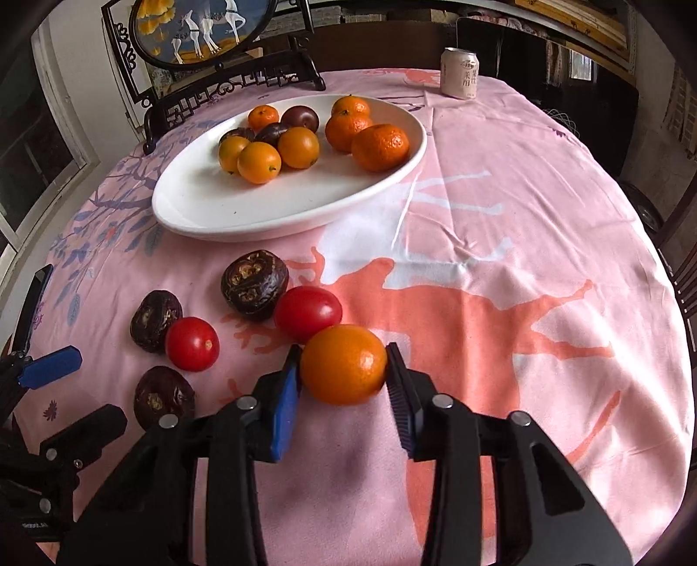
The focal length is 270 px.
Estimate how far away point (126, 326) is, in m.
0.155
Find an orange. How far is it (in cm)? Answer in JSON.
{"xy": [344, 358], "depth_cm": 9.9}
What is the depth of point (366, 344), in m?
0.103
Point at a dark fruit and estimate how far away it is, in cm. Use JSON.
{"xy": [252, 284], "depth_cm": 13.8}
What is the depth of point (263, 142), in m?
0.198
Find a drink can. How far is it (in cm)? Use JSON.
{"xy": [451, 85], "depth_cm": 32.5}
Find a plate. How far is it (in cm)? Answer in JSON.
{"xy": [199, 201], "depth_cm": 21.4}
